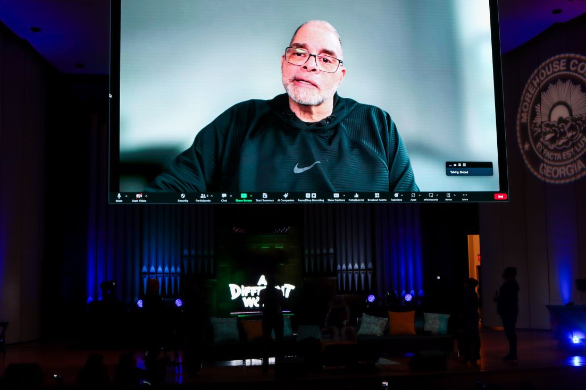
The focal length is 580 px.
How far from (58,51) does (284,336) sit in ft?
24.6

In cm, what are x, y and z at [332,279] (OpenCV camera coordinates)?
(96, 206, 1431)

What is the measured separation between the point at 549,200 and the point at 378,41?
6408mm

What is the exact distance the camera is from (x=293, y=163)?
22.2 feet

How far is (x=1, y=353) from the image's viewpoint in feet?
31.5

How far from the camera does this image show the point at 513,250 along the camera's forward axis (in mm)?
12524

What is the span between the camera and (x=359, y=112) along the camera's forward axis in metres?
7.03

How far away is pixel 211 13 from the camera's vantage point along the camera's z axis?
6904mm

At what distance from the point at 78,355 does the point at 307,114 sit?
5.80 meters

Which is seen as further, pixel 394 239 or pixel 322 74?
pixel 394 239

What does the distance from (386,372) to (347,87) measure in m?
3.39

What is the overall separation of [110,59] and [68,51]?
5.78 m

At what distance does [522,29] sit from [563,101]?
1.58 meters

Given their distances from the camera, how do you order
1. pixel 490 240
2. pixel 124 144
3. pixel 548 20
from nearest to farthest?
pixel 124 144 → pixel 548 20 → pixel 490 240

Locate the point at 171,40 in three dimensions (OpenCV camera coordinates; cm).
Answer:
(-141, -179, 678)

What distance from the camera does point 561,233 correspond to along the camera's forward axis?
11.4m

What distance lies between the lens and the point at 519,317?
1225 cm

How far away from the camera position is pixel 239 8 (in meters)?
6.94

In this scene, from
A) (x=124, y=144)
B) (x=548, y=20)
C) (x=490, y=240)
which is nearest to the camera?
(x=124, y=144)

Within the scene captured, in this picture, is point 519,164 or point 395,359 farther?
point 519,164

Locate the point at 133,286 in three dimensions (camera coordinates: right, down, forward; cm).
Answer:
(-373, 215, 1371)

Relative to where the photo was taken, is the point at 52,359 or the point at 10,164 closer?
the point at 52,359

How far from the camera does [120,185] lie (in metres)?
6.57
